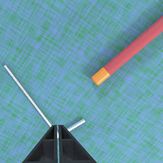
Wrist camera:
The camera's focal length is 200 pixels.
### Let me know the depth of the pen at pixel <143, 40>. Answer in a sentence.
The photo places the pen at pixel <143, 40> at a depth of 156 millimeters.

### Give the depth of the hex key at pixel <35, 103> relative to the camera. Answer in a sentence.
Looking through the camera, the hex key at pixel <35, 103> is about 164 millimeters away.

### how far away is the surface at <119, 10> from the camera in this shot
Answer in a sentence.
From where the picture was taken, the surface at <119, 10> is about 156 millimeters away.

